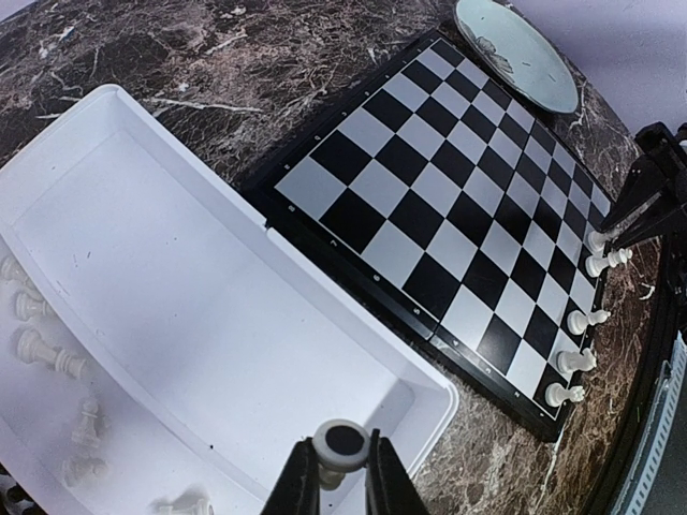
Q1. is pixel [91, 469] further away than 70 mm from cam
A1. yep

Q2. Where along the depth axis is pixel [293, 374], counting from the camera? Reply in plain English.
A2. Pixel [293, 374] appears at a camera distance of 195 mm.

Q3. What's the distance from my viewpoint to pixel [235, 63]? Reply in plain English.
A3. Seen from the camera, pixel [235, 63] lies at a depth of 253 mm.

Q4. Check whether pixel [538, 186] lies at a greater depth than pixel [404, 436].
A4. yep

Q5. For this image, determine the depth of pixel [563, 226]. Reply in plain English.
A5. Pixel [563, 226] appears at a camera distance of 281 mm.

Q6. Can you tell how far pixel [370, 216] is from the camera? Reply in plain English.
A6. Pixel [370, 216] lies at roughly 225 mm from the camera.

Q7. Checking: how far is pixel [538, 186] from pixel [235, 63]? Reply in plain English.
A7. A straight line from pixel [538, 186] to pixel [235, 63] would be 273 mm long.

